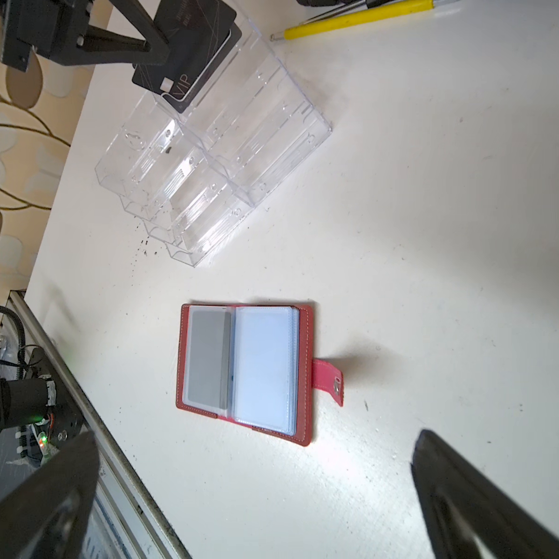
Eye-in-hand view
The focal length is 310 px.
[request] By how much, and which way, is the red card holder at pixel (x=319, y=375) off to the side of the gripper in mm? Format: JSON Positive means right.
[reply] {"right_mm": 53}
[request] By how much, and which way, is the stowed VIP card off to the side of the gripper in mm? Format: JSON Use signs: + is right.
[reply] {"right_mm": -44}
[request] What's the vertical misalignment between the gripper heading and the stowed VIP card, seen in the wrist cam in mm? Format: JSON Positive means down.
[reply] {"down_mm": -140}
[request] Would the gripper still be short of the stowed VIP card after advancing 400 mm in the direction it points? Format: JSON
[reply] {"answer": false}
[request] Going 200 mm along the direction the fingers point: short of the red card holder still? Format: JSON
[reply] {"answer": false}
